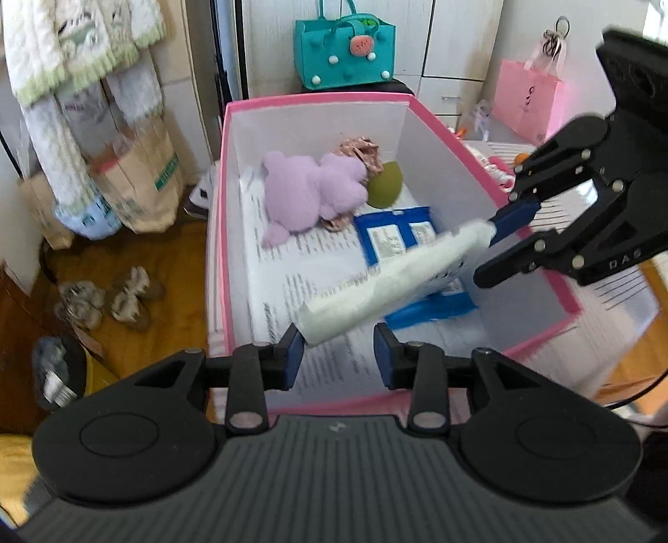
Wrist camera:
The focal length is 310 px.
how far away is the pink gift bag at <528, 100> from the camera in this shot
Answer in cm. The camera is 81.8 cm from the pink gift bag at <528, 100>.
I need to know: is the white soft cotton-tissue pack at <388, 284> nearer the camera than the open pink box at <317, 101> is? Yes.
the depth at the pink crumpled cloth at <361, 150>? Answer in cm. It's roughly 30.2 cm from the lens.
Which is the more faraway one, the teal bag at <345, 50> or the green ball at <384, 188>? The teal bag, by depth.
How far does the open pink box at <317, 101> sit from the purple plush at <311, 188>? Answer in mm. It's about 96 mm.
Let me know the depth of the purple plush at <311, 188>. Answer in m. Roughly 0.270 m from the viewpoint.
